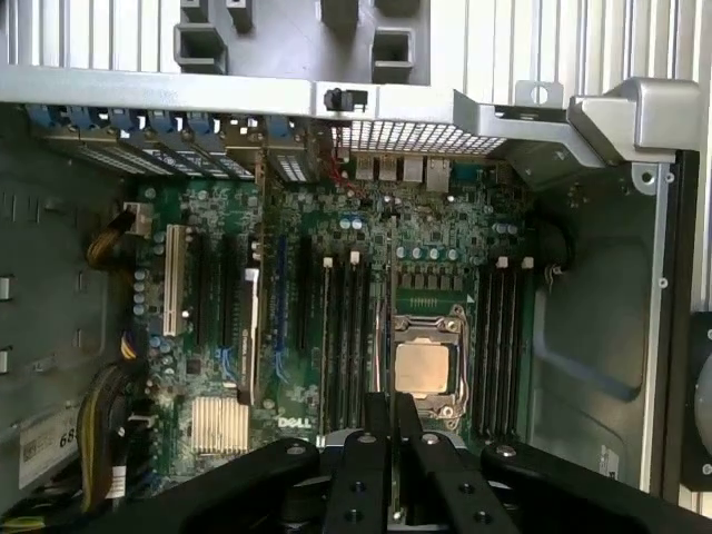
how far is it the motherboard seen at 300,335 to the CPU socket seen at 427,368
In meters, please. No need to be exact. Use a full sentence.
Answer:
The segment joining the motherboard seen at 300,335 and the CPU socket seen at 427,368 has a length of 0.10 m.
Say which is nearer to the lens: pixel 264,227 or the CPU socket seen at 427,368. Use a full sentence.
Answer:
Between pixel 264,227 and the CPU socket seen at 427,368, the one that comes first in depth is pixel 264,227.
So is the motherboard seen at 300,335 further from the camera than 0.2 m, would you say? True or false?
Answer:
True.
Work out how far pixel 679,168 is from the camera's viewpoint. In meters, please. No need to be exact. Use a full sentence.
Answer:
Judging by eye, pixel 679,168 is 0.21 m from the camera.
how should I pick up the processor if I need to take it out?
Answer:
by its edges, without touching the contacts
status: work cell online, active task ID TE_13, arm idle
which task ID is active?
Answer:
The active task ID is TE_13.
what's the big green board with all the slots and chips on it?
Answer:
a Dell motherboard
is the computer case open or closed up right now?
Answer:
It's open, with the board inside exposed.
